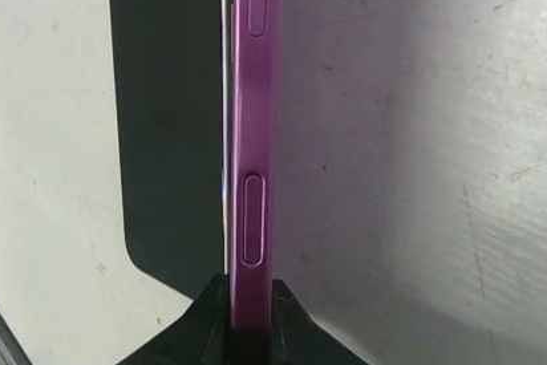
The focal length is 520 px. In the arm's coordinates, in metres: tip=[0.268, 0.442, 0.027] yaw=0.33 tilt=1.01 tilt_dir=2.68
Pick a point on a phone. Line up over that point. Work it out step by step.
Phone: pixel (247, 108)
Spot straight below the gripper: (291, 278)
Gap right in the picture: about 0.033 m (measured in the arm's xy plane; from this camera angle, the point appears left of the landing spot)
Gap up in the picture: about 0.050 m
Picture right, in the arm's axes = (cos(yaw), sin(yaw)) = (cos(0.33), sin(0.33)) = (0.946, 0.324)
Picture up, in the arm's axes = (-sin(yaw), cos(yaw)) = (-0.324, 0.946)
Move = gap right * picture right + gap up * picture up = 0.033 * (0.946, 0.324) + 0.050 * (-0.324, 0.946) = (0.015, 0.058) m
Goal = tip + move = (0.268, 0.442) + (0.015, 0.058) = (0.283, 0.500) m
Distance to move = sqrt(0.015^2 + 0.058^2) = 0.060 m
Lined up before moving (within 0.02 m)? 0.060 >= 0.02, so no
